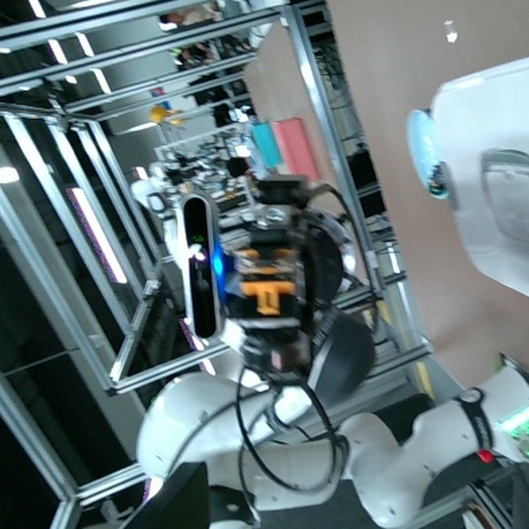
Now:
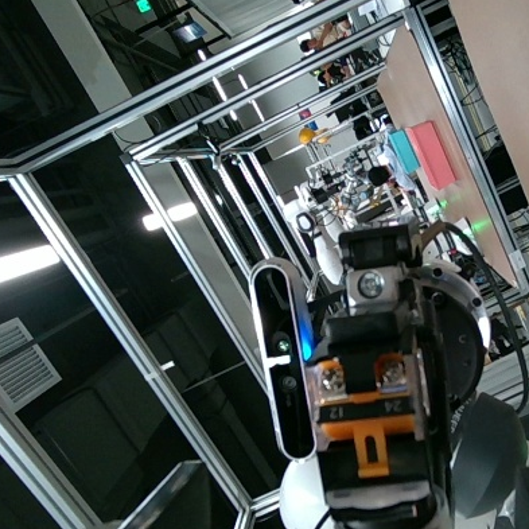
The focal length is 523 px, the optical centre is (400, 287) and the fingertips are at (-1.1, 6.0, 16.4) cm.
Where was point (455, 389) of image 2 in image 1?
[323, 294]
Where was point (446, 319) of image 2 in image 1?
[321, 248]
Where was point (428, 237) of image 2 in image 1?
[316, 193]
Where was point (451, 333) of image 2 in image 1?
[324, 257]
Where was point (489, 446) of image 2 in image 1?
[346, 352]
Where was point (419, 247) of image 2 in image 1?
[308, 197]
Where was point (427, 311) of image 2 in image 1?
[308, 238]
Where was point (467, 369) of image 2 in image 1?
[332, 280]
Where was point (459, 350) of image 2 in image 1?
[328, 269]
